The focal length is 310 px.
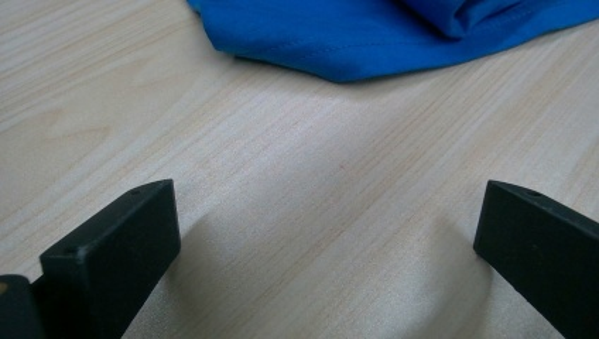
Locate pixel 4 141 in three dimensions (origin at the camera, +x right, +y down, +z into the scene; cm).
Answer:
(-11.0, -1.0, 11.4)

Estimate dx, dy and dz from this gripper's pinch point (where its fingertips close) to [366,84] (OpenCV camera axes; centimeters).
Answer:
(1.8, -4.3, 1.4)

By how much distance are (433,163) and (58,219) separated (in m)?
0.13

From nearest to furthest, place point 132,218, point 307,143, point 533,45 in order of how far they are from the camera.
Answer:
point 132,218, point 307,143, point 533,45

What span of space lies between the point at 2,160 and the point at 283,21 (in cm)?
11.6

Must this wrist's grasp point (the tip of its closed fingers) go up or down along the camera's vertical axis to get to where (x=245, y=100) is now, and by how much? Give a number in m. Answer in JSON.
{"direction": "up", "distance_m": 0.035}

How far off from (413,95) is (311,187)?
0.06 m

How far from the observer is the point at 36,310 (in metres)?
0.04

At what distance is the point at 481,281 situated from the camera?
0.09 m

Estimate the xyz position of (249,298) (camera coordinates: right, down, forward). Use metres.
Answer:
(-0.015, 0.038, 0.090)

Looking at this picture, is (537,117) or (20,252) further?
(537,117)

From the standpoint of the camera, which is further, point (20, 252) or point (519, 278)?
point (20, 252)

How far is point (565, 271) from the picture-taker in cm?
6.2

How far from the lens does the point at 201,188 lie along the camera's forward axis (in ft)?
0.35

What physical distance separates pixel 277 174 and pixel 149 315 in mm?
58

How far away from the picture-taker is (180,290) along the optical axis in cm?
9.1

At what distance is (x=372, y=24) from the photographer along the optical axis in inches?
5.19

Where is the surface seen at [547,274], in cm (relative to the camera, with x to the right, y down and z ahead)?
(5.4, 2.3, 6.6)

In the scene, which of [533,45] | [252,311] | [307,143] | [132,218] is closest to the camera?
[132,218]

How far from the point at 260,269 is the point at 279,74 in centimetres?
7.9

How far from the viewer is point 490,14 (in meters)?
0.14

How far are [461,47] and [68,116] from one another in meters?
0.16

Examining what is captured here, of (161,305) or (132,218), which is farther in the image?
(161,305)

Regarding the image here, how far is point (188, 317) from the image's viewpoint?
8.8cm

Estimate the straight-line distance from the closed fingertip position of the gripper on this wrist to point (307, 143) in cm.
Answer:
1.8

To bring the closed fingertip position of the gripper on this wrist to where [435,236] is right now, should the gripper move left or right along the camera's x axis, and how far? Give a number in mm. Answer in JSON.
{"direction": "right", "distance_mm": 34}

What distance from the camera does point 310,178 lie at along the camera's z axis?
108 millimetres
